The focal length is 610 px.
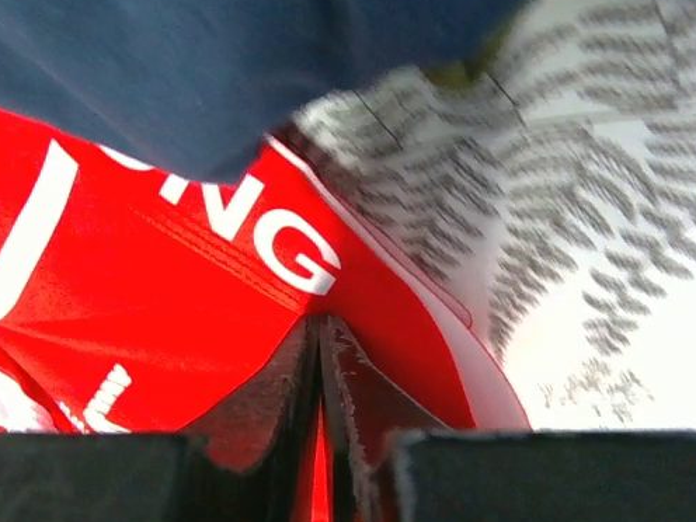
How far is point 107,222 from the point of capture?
155 millimetres

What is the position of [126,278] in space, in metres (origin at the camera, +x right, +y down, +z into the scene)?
(-0.060, 0.005, 0.161)

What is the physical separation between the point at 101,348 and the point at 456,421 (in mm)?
107

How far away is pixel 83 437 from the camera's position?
3.4 cm

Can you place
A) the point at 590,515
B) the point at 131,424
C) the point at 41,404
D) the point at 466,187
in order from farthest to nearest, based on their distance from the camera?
the point at 41,404, the point at 131,424, the point at 466,187, the point at 590,515

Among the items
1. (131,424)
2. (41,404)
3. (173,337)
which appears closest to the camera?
(173,337)

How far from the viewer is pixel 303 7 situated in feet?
0.271

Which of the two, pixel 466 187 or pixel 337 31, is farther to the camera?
pixel 466 187

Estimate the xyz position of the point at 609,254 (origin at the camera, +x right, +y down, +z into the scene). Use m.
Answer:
(0.050, -0.001, 0.117)

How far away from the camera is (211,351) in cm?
16.4

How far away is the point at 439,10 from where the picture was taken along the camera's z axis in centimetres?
8.1

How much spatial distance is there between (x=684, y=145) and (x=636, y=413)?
0.190 ft

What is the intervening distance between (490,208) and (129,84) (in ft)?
0.236

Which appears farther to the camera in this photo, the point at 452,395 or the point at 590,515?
the point at 452,395

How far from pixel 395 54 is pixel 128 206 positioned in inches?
3.56

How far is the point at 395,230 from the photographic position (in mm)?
136

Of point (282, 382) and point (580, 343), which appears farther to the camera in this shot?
point (580, 343)

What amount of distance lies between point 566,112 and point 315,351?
0.064 metres

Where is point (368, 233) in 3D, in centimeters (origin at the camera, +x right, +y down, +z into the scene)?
(0.4, -0.6, 13.4)

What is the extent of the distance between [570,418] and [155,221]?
0.109 meters

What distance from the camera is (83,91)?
0.097 m

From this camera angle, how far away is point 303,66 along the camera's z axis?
9.1 cm

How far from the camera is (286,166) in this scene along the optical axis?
13.2cm
